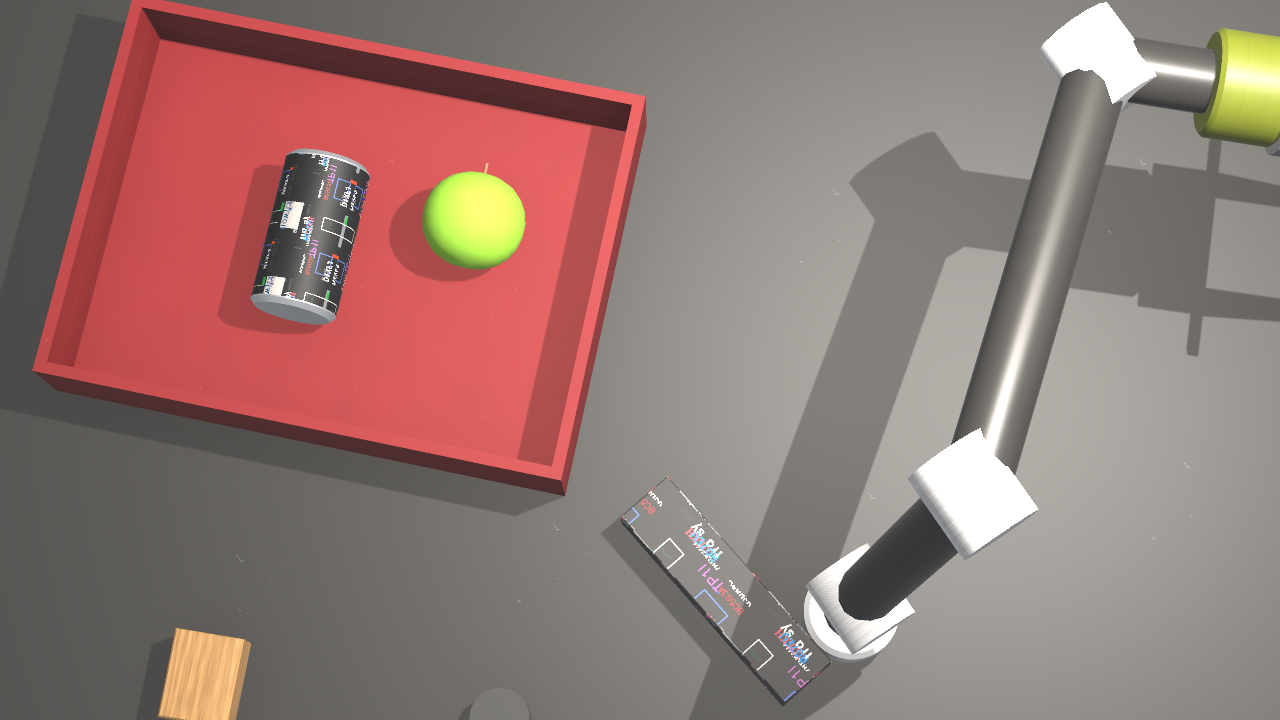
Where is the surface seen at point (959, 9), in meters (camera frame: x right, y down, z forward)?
(0.253, -0.278, 1.930)

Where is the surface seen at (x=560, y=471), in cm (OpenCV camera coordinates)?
(-5.8, 8.1, 177.9)

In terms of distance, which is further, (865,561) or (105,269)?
(105,269)

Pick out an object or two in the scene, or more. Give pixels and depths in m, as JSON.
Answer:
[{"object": "block", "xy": [204, 677], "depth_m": 1.792}]

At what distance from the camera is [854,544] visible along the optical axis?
1841 mm

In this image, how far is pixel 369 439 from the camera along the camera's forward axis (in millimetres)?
1786

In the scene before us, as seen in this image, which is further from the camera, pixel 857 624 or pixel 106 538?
pixel 106 538

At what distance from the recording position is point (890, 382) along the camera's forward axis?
1867mm

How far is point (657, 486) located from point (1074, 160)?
45.7 centimetres

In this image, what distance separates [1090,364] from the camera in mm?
1869

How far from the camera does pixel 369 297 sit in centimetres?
188.2

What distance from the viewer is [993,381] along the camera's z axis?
4.758 ft

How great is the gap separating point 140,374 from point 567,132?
1.246ft

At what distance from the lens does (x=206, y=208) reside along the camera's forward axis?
1898 millimetres

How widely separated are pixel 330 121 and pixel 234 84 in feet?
0.271

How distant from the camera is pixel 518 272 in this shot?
74.22 inches

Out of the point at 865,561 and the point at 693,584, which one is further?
the point at 693,584

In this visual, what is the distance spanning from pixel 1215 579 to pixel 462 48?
712 millimetres
